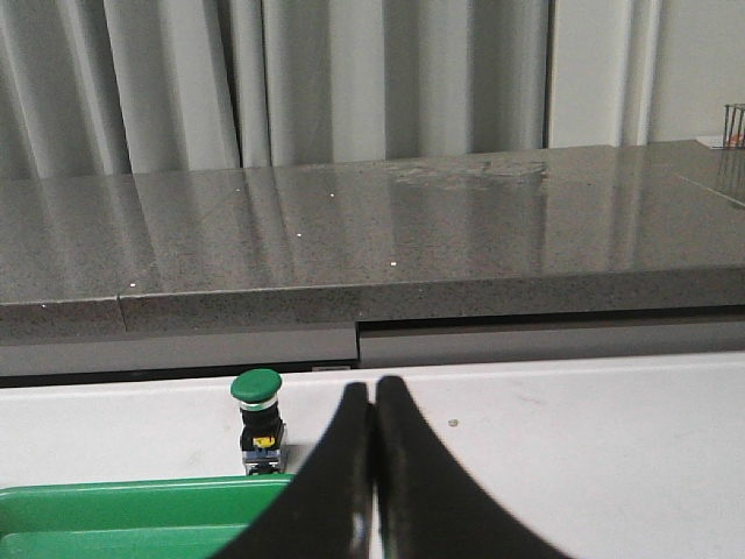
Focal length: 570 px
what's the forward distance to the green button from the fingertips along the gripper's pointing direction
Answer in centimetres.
27.2
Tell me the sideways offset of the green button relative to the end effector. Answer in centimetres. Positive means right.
-8.8
